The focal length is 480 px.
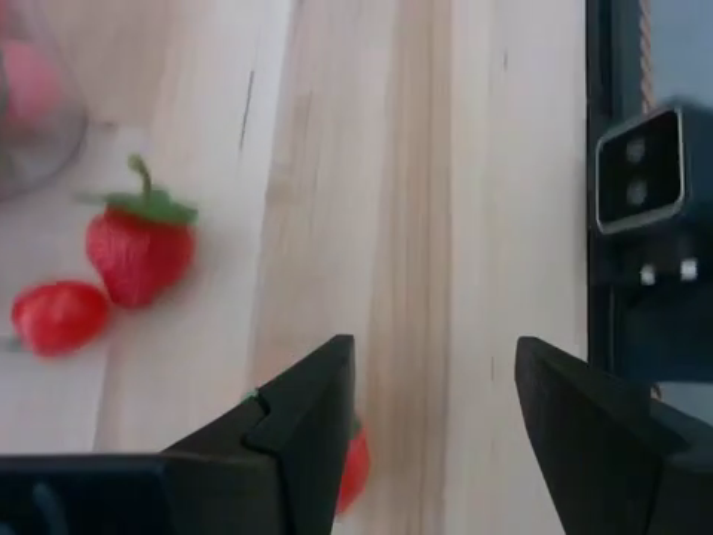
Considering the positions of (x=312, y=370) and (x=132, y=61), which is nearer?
(x=312, y=370)

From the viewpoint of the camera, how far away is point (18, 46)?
161mm

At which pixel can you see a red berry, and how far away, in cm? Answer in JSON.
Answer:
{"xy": [60, 315], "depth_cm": 15.2}

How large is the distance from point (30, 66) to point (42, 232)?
0.175 ft

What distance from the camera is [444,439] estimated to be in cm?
18.4

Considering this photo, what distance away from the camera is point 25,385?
0.535ft

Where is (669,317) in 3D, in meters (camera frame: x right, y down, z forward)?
(0.141, 0.022, 0.205)

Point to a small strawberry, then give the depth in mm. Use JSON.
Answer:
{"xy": [138, 247], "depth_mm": 153}

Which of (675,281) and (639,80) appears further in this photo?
(639,80)

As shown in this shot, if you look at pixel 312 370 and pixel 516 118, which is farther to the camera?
pixel 516 118

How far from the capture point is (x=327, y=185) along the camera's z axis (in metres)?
0.19

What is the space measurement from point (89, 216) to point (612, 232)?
0.20 metres

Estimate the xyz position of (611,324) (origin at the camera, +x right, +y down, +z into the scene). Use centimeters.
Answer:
(11.2, 2.5, 20.2)

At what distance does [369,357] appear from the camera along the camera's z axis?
184 mm

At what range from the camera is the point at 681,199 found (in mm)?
162

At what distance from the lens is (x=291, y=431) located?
0.06m

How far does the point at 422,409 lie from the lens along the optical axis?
184 mm

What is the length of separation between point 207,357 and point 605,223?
0.541 feet
